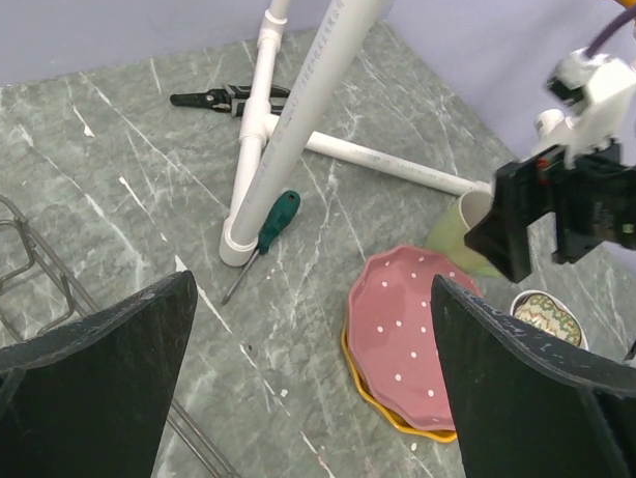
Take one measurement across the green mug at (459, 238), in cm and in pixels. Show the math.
Physical size ≈ 8.5 cm
Edge pixels: (456, 200), (463, 270)
Apparent size = √((463 - 456)² + (270 - 200)²) = 70 px
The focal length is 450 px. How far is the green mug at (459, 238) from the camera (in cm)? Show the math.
Distance = focal length × physical size / apparent size = 450 × 8.5 / 70 = 54.6 cm
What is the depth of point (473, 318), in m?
0.105
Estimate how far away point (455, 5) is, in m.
0.780
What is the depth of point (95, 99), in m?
0.526
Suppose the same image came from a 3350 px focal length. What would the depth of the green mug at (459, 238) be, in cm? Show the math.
Distance = focal length × physical size / apparent size = 3350 × 8.5 / 70 = 406.8 cm
